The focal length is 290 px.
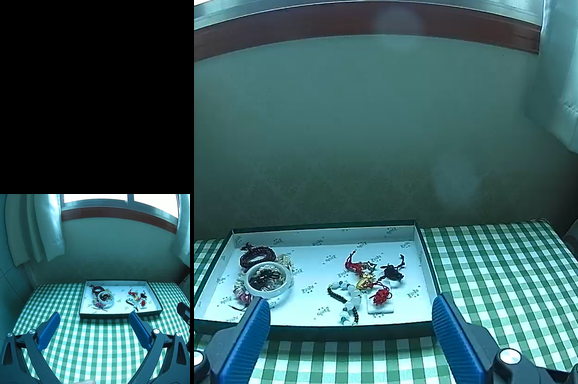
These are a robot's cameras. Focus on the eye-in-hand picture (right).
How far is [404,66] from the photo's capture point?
0.524 m

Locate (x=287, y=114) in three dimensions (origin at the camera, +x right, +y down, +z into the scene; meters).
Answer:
(-0.195, -0.163, 0.545)

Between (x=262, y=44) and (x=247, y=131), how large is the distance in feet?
0.622

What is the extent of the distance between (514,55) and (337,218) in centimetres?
55.6

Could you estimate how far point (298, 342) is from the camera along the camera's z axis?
0.983 feet

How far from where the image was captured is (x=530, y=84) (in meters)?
0.551

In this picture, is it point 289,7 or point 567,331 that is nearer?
point 567,331

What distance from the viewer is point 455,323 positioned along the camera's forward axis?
9.5cm

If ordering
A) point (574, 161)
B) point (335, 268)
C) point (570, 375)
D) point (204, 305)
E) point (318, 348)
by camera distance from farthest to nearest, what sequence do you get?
point (574, 161) > point (335, 268) > point (204, 305) > point (318, 348) > point (570, 375)

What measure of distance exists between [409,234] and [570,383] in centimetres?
42.7

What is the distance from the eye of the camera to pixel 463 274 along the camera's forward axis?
1.361ft

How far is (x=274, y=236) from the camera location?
465mm

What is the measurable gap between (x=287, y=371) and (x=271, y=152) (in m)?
0.451

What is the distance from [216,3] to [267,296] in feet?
2.095

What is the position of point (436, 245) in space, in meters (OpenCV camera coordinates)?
(0.089, 0.090, 0.479)

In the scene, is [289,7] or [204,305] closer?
[204,305]

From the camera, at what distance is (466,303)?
362mm

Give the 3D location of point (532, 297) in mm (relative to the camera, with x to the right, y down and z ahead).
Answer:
(224, 148, 367)

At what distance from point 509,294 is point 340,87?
47.1cm

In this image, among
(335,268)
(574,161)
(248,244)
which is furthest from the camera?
(574,161)

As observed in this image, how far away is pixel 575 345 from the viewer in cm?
28.3

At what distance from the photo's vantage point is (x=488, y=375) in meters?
0.067
